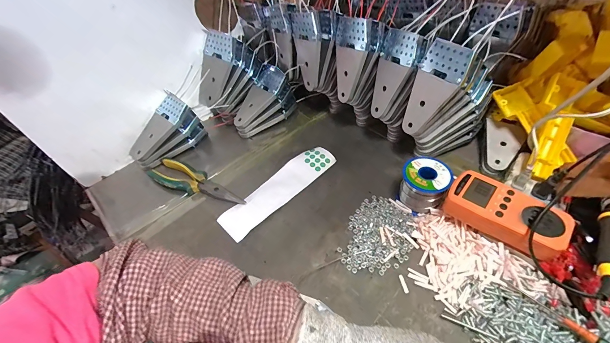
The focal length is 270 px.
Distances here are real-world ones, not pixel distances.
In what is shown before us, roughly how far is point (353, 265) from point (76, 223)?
0.590 m

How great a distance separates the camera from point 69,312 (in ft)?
0.674

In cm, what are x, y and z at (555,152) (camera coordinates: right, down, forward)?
(35.7, -2.6, 39.0)

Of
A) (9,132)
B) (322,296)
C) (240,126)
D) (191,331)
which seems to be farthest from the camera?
(9,132)

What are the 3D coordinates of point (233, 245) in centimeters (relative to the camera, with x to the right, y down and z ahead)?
(-10.5, 10.8, 40.2)

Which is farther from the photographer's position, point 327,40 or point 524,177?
point 327,40

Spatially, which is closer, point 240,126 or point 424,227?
point 424,227

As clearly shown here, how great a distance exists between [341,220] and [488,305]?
8.03 inches

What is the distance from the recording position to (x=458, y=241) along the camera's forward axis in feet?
1.195

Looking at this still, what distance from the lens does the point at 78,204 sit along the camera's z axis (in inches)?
21.08

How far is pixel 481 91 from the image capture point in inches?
16.67

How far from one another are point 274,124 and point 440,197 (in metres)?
0.347

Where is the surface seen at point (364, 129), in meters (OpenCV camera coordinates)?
(0.121, -0.085, 0.556)

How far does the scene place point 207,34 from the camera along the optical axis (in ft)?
1.746

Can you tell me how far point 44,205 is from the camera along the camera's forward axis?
0.504 meters

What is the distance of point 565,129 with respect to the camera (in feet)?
1.269

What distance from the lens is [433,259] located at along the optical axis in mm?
359

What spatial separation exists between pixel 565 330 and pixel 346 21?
49.6 centimetres

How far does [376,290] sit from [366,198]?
0.140 m

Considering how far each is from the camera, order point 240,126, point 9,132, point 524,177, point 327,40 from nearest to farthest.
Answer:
point 524,177 → point 327,40 → point 240,126 → point 9,132

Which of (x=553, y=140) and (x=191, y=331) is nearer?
(x=191, y=331)

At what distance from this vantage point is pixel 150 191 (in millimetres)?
498

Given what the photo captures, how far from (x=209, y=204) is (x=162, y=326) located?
0.242 m
